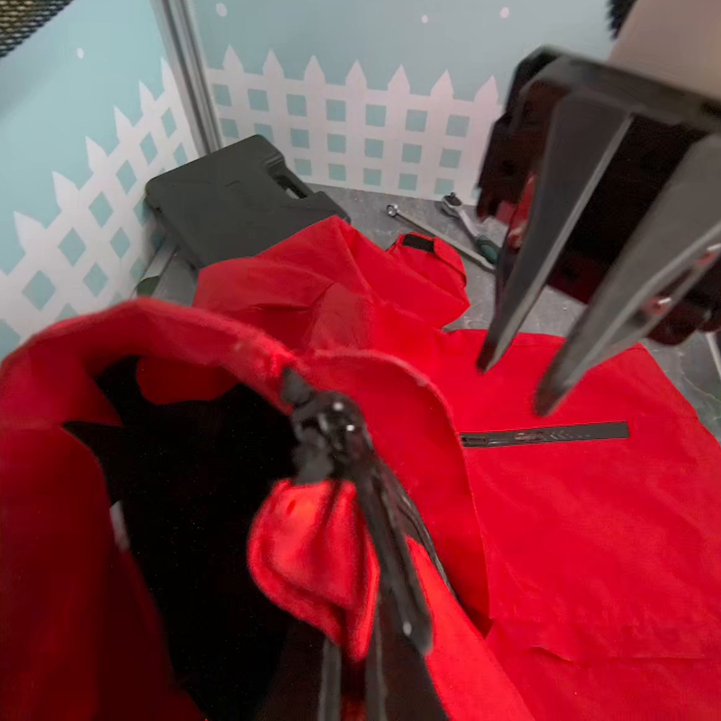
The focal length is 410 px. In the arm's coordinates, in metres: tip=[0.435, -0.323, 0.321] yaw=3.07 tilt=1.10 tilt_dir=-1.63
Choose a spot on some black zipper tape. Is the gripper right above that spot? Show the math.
Black zipper tape: pixel (552, 435)
Spot straight below the gripper: (351, 574)
Error right in the picture ≈ 0.198 m
Error up in the picture ≈ 0.156 m
Picture right, in the arm's axes = (cos(yaw), sin(yaw)) = (cos(3.07), sin(3.07)) = (-0.997, 0.072)
Picture up, in the arm's axes = (-sin(yaw), cos(yaw)) = (-0.072, -0.997)
Move = error right × picture right + error up × picture up = 0.198 × (-0.997, 0.072) + 0.156 × (-0.072, -0.997) = (-0.209, -0.141) m
Target = tip + move = (0.435, -0.323) + (-0.209, -0.141) = (0.226, -0.464) m
Length of the move = √((-0.209)² + (-0.141)²) = 0.252 m
Lined up (within 0.02 m)? 0.252 ≥ 0.02, so no
